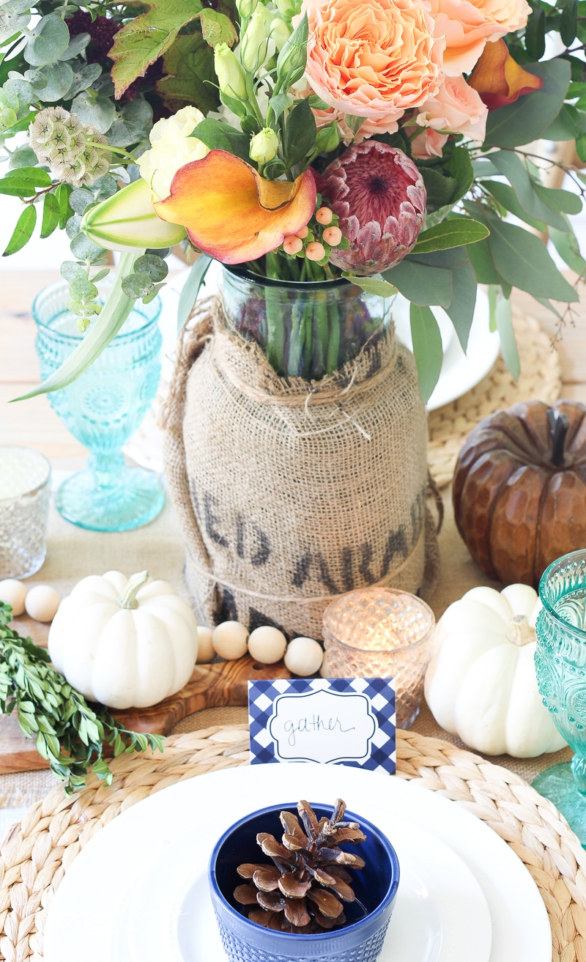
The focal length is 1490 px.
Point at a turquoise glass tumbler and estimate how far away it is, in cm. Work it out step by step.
Position in the image: (104, 412)
Opposite edges: (67, 285), (117, 529)
Size in pixels = sqrt((117 - 67)^2 + (529 - 285)^2) = 249 px
Real size: about 18.2 cm
Depth = focal length * real size / size in pixels = 1490 * 18.2 / 249 = 108.9 cm
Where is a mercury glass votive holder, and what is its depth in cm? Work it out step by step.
Position in the image: (381, 642)
Opposite edges: (344, 595), (420, 700)
Size in pixels = sqrt((420 - 344)^2 + (700 - 595)^2) = 130 px
Real size: about 8.2 cm
Depth = focal length * real size / size in pixels = 1490 * 8.2 / 130 = 94.0 cm
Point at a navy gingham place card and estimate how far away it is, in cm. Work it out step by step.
Position in the image: (324, 721)
Opposite edges: (248, 716), (395, 724)
Size in pixels = sqrt((395 - 248)^2 + (724 - 716)^2) = 147 px
Real size: about 8.3 cm
Depth = focal length * real size / size in pixels = 1490 * 8.3 / 147 = 84.1 cm
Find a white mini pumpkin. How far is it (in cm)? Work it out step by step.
Position in the image: (491, 673)
Opposite edges: (477, 589), (504, 752)
Size in pixels = sqrt((504 - 477)^2 + (752 - 589)^2) = 165 px
Real size: about 10.0 cm
Depth = focal length * real size / size in pixels = 1490 * 10.0 / 165 = 90.3 cm
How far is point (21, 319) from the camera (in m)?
1.34
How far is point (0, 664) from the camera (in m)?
0.90
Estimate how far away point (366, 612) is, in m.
0.95
